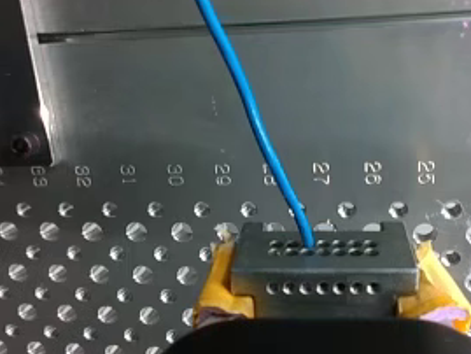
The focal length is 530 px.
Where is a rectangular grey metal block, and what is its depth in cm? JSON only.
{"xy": [326, 261], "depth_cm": 11.6}
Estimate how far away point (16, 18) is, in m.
0.199
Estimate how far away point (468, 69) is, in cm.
18.6
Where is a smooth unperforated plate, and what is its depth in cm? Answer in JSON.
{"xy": [466, 77], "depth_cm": 18.7}
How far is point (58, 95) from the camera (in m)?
0.211
